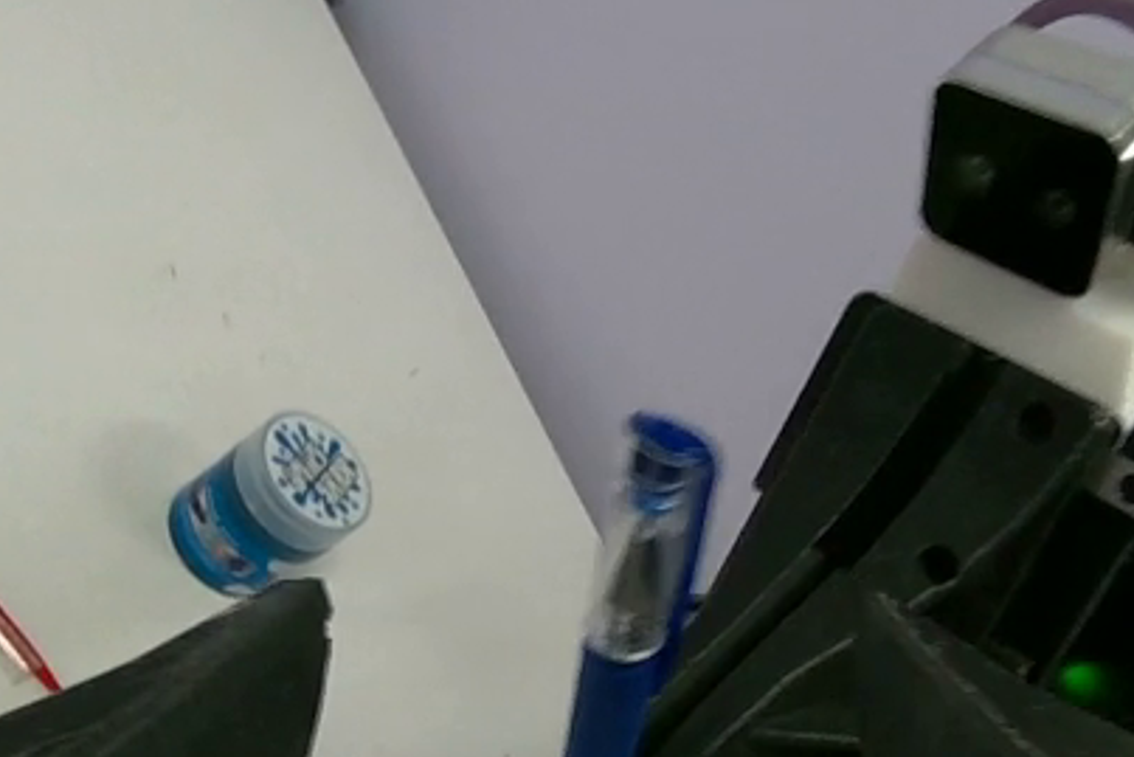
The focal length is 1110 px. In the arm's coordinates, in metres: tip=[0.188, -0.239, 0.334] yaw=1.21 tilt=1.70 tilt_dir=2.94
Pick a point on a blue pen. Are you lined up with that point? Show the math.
Blue pen: pixel (657, 516)
Where the gripper would land if lowered vertically: (582, 614)
Offset right in the image ≈ -0.012 m (as if seen from straight overhead; perspective puts the point's pixel right of the landing spot)
Offset up in the image ≈ -0.006 m (as if seen from straight overhead; perspective puts the point's pixel above the landing spot)
Image right, in the arm's axes = (cos(yaw), sin(yaw)) = (cos(1.21), sin(1.21)) = (0.353, 0.936)
Image up, in the arm's axes = (-sin(yaw), cos(yaw)) = (-0.936, 0.353)
Move = offset right * image right + offset up * image up = -0.012 * (0.353, 0.936) + (-0.006) * (-0.936, 0.353) = (0.001, -0.013) m
Target = tip + move = (0.188, -0.239) + (0.001, -0.013) = (0.189, -0.252) m
Distance to move = sqrt(0.001^2 + (-0.013)^2) = 0.013 m
Lined up (within 0.02 m)? 0.013 < 0.02, so yes
